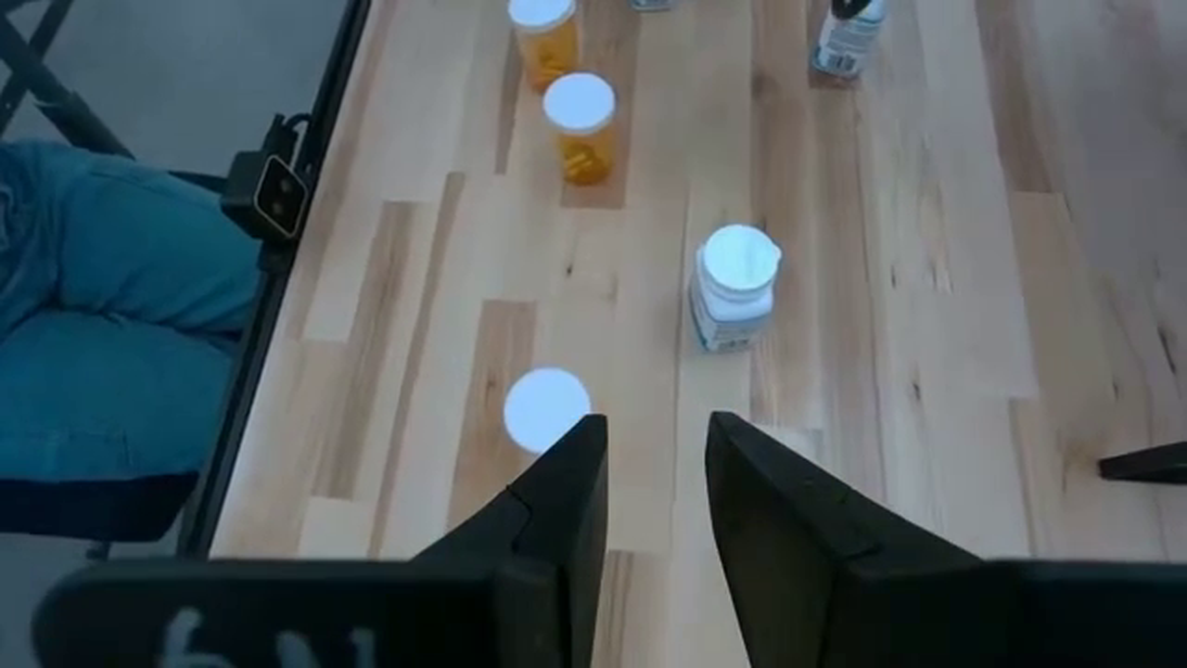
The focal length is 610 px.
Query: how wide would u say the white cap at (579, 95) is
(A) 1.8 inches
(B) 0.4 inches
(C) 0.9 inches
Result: (A)
